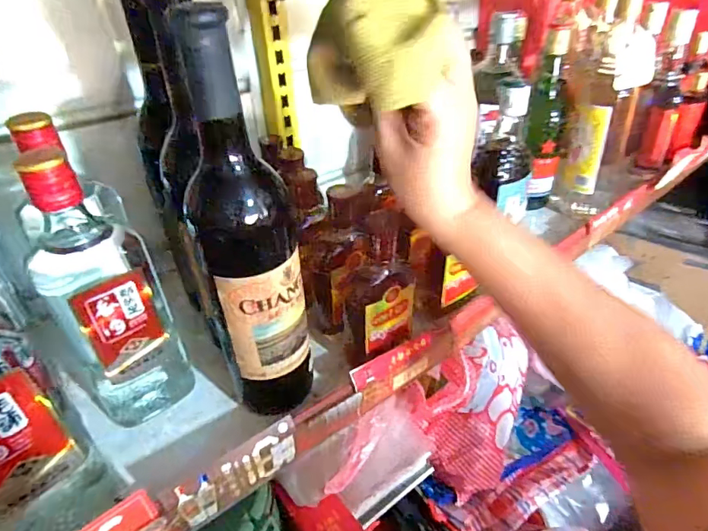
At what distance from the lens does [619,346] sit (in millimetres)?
283

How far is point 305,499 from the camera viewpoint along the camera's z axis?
48.6 centimetres

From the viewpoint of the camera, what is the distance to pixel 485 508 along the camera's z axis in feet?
2.298

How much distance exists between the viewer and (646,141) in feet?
2.472

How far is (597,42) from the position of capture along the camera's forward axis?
58.5cm

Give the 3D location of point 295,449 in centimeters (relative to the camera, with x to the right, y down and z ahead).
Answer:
(-4.8, 15.5, 39.7)

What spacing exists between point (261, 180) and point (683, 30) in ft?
2.210

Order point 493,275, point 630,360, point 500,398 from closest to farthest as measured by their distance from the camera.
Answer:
point 630,360 → point 493,275 → point 500,398

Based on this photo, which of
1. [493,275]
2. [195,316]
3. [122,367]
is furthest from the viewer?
[195,316]

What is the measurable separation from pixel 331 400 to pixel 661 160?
2.189 ft

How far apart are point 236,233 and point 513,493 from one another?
2.117 feet

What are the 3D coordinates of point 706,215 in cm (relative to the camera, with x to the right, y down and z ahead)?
(69.3, -9.8, 87.5)

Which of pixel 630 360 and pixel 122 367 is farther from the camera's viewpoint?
pixel 122 367

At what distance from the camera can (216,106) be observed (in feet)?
0.935

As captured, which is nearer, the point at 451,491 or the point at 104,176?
the point at 104,176

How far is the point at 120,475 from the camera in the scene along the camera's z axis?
389 mm

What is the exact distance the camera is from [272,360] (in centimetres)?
38.0

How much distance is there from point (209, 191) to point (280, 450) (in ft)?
0.710

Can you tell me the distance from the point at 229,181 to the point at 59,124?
276 millimetres

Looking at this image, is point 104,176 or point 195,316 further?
point 104,176

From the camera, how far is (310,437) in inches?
15.97

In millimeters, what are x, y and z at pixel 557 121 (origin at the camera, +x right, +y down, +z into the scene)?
(276, -195, 615)

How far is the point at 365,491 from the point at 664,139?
69.2 centimetres
